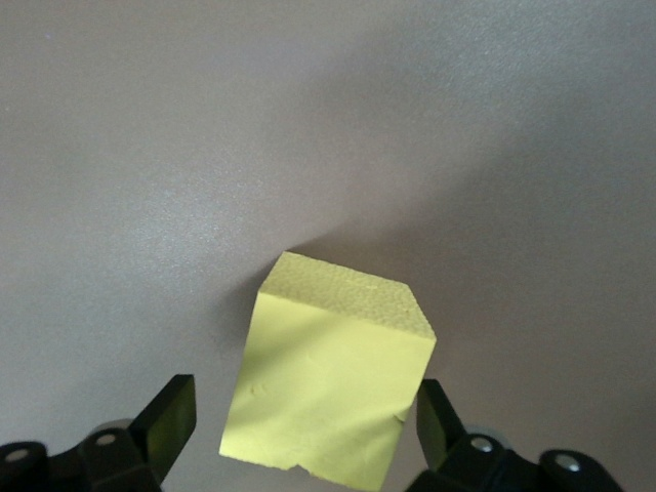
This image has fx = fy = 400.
sideways offset of the yellowish block seen at (328,394) from fingertips: Right by 0.009 metres
in-hand camera vertical offset from the tool axis to the yellowish block seen at (328,394): Up by 0.017 metres
